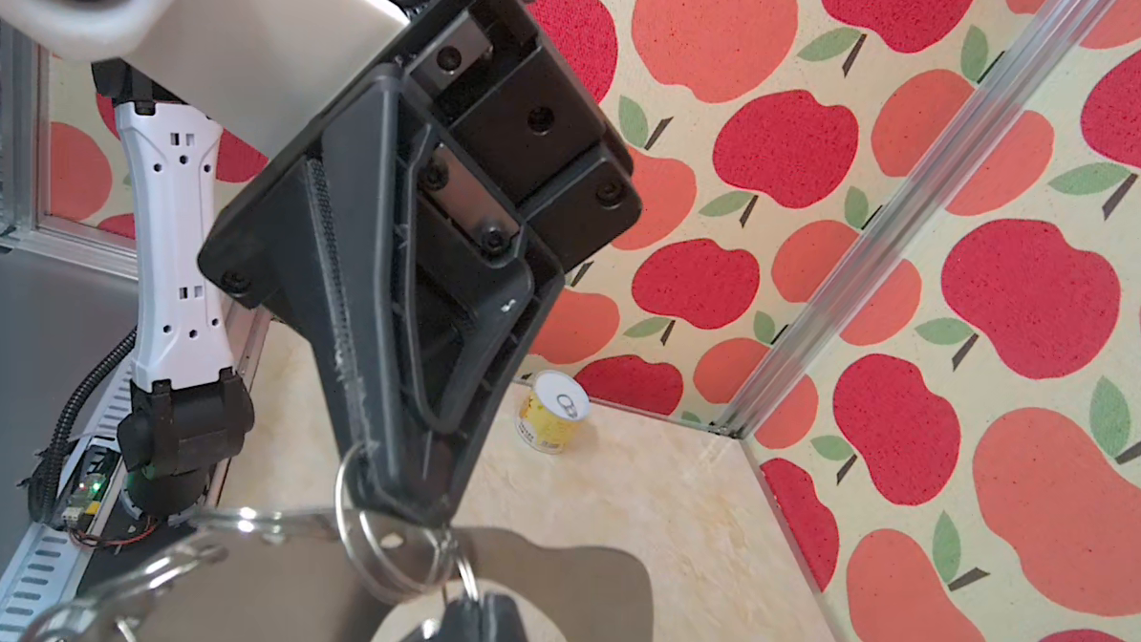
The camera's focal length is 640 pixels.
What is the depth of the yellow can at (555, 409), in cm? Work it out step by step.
True size ≈ 9.4 cm
Opposite edges: (539, 450), (569, 376)
Size in the image = √((569 - 539)² + (450 - 376)²) = 80 px
Distance = focal length × true size / size in the image = 640 × 9.4 / 80 = 75.2 cm
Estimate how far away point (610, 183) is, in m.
0.161
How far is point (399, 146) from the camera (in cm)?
13.9
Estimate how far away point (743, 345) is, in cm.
96.6
